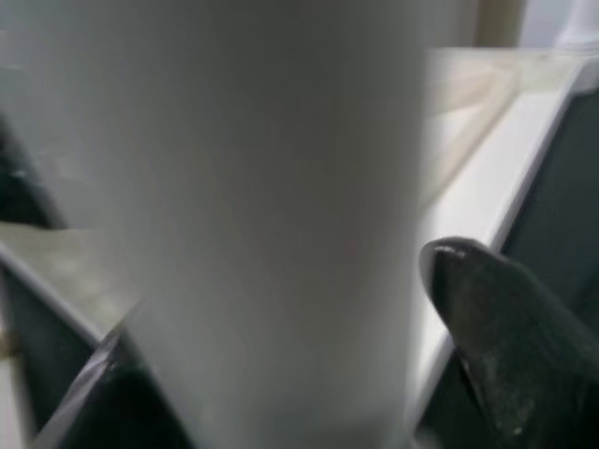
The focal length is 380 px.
**Say which is more distant from the camera: the point at [437, 300] or the point at [495, 372].**
the point at [437, 300]

**What depth would a depth sensor at the camera report for the point at [518, 216]?**
roughly 0.215 metres

**The point at [519, 288] is how far from the camera?**
roughly 0.072 metres

**In this photo, does the point at [123, 385] lie less than 0.04 metres from the point the shot was taken from? True or false?**
false

**Give the depth of the point at [496, 321] relative to the camera.**
roughly 0.064 metres

